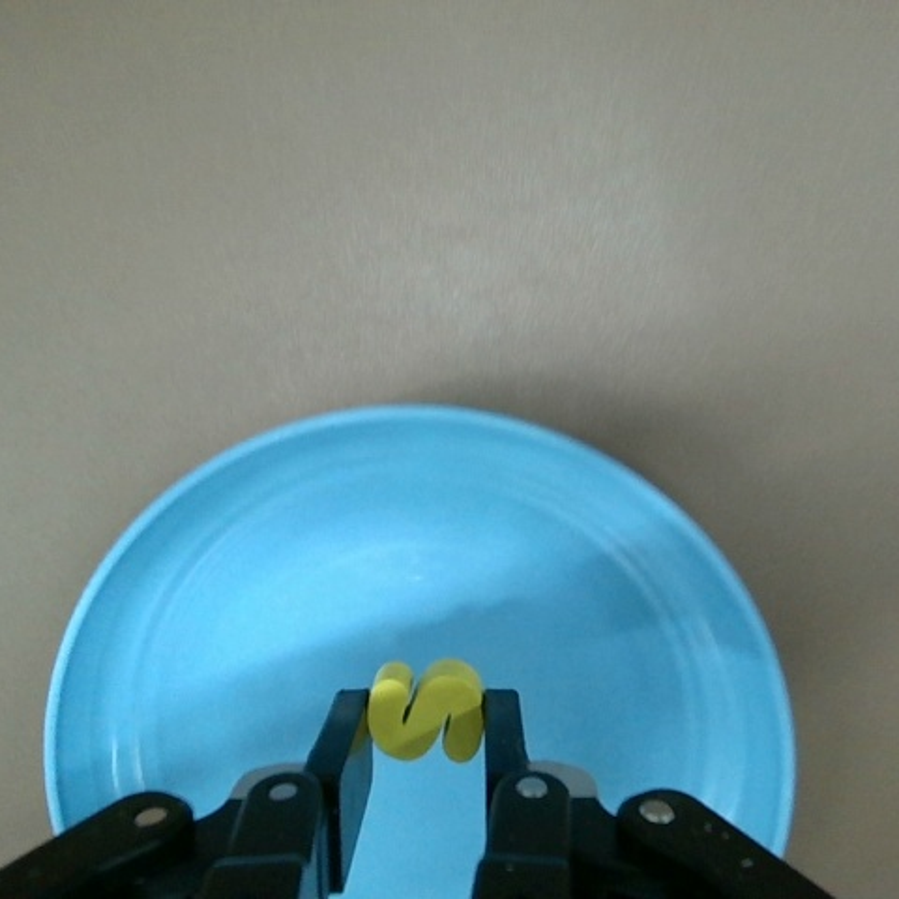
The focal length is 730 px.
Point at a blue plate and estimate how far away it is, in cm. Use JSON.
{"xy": [362, 538], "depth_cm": 19.9}
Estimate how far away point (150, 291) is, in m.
0.201
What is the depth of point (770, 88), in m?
0.191
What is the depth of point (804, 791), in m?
0.213
